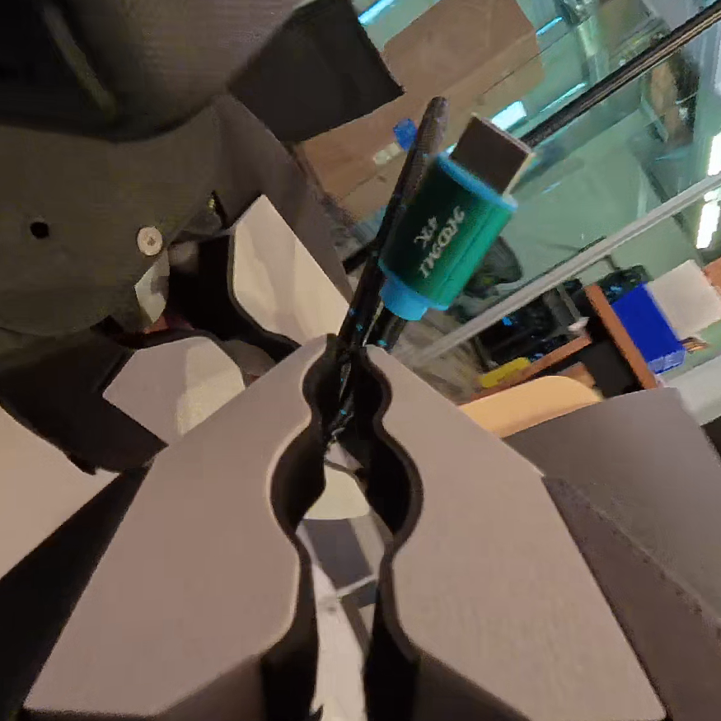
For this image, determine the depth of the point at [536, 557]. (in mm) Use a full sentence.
The camera is separated from the point at [536, 557] by 80 mm.
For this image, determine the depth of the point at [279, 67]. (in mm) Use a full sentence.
The camera is separated from the point at [279, 67] by 1418 mm.
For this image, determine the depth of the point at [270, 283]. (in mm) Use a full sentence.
The camera is separated from the point at [270, 283] by 171 mm.
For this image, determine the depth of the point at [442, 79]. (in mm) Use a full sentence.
The camera is separated from the point at [442, 79] by 3924 mm.
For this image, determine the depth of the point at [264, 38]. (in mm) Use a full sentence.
The camera is separated from the point at [264, 38] by 78 mm.
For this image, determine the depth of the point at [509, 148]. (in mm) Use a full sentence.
The camera is separated from the point at [509, 148] by 131 mm.
